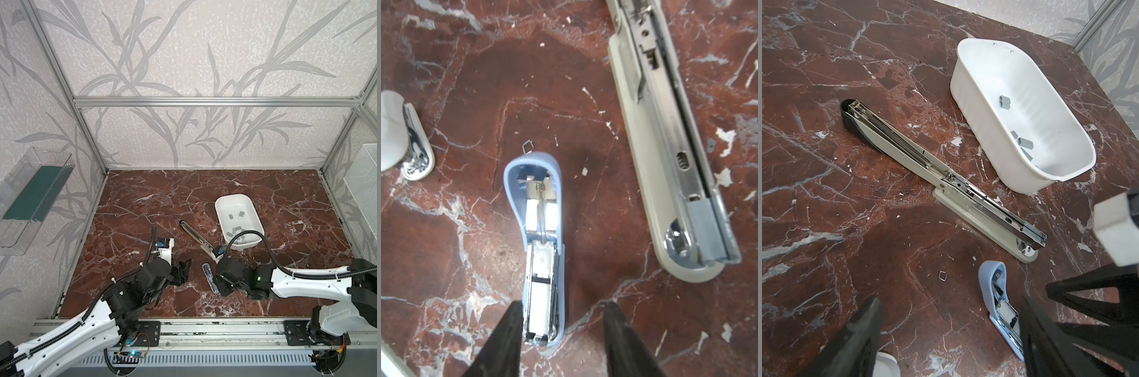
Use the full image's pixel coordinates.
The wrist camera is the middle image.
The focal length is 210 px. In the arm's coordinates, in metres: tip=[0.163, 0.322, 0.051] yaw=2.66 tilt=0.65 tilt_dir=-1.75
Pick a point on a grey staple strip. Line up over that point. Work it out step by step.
Grey staple strip: pixel (702, 226)
Going straight down, the gripper lands at: (573, 284)
Gap right in the picture ~ 0.065 m
Gap up in the picture ~ 0.034 m
Picture right, in the arm's axes = (cos(yaw), sin(yaw)) = (cos(2.66), sin(2.66)) = (-0.886, 0.463)
Picture up, in the arm's axes = (-sin(yaw), cos(yaw)) = (-0.463, -0.886)
Move = gap right * picture right + gap up * picture up = 0.065 * (-0.886, 0.463) + 0.034 * (-0.463, -0.886) = (-0.073, 0.000) m
Goal = tip + move = (0.163, 0.322) + (-0.073, 0.000) = (0.090, 0.322) m
Length of the move = sqrt((-0.073)**2 + 0.000**2) = 0.073 m
Lined up already (within 0.02 m)? 0.073 >= 0.02, so no
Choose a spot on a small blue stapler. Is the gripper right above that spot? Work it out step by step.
Small blue stapler: pixel (541, 235)
Going straight down, the gripper lands at: (573, 284)
Gap right in the picture ~ -0.015 m
Gap up in the picture ~ 0.029 m
Picture right, in the arm's axes = (cos(yaw), sin(yaw)) = (cos(2.66), sin(2.66)) = (-0.886, 0.463)
Picture up, in the arm's axes = (-sin(yaw), cos(yaw)) = (-0.463, -0.886)
Move = gap right * picture right + gap up * picture up = -0.015 * (-0.886, 0.463) + 0.029 * (-0.463, -0.886) = (0.000, -0.033) m
Goal = tip + move = (0.163, 0.322) + (0.000, -0.033) = (0.163, 0.289) m
Length of the move = sqrt(0.000**2 + (-0.033)**2) = 0.033 m
Lined up (within 0.02 m)? 0.033 >= 0.02, so no
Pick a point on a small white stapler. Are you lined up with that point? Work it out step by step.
Small white stapler: pixel (391, 133)
Going straight down, the gripper lands at: (573, 284)
Gap right in the picture ~ -0.112 m
Gap up in the picture ~ 0.091 m
Picture right, in the arm's axes = (cos(yaw), sin(yaw)) = (cos(2.66), sin(2.66)) = (-0.886, 0.463)
Picture up, in the arm's axes = (-sin(yaw), cos(yaw)) = (-0.463, -0.886)
Move = gap right * picture right + gap up * picture up = -0.112 * (-0.886, 0.463) + 0.091 * (-0.463, -0.886) = (0.057, -0.132) m
Goal = tip + move = (0.163, 0.322) + (0.057, -0.132) = (0.220, 0.190) m
Length of the move = sqrt(0.057**2 + (-0.132)**2) = 0.144 m
Lined up (within 0.02 m)? 0.144 >= 0.02, so no
